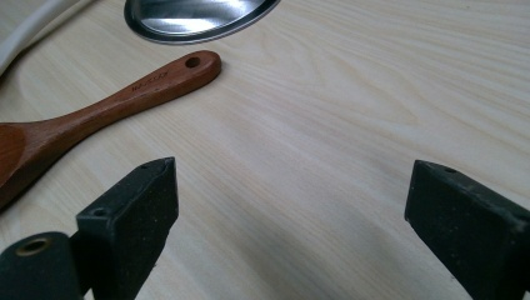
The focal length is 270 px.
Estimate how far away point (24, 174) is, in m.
0.151
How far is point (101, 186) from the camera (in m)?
0.152
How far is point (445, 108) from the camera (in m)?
0.146
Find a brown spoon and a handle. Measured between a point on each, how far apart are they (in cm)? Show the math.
Brown spoon: pixel (35, 141), depth: about 15.7 cm
Handle: pixel (186, 74), depth: about 17.0 cm
Difference in the image plane: about 9.5 cm
Depth difference = 17.0 - 15.7 = 1.3 cm
Straight-line distance = sqrt(difference in the image plane^2 + depth difference^2) = sqrt(9.5^2 + 1.3^2) = 9.6 cm
